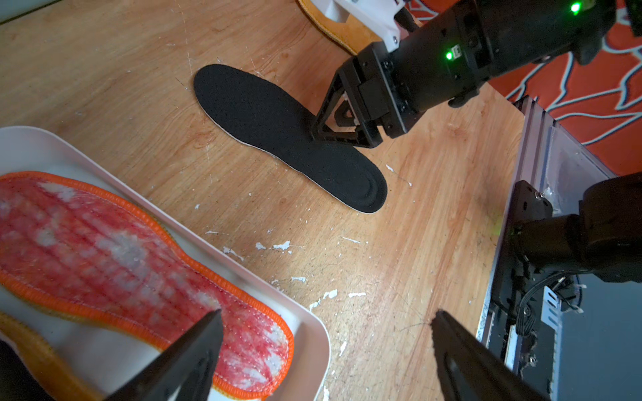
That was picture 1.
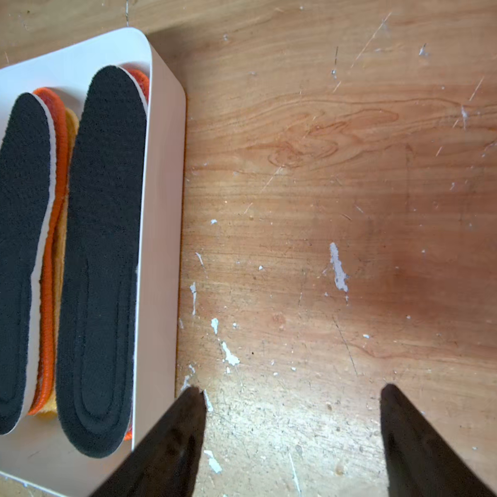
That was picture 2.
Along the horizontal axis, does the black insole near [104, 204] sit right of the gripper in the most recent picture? no
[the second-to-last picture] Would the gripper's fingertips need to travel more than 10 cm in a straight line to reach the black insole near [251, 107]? yes
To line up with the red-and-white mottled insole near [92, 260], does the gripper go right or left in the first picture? left
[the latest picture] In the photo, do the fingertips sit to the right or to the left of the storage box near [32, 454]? right
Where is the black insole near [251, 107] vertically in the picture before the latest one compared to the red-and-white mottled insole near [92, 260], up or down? up
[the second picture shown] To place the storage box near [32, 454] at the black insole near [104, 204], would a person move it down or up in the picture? up
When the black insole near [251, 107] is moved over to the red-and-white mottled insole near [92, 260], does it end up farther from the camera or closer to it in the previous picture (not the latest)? closer
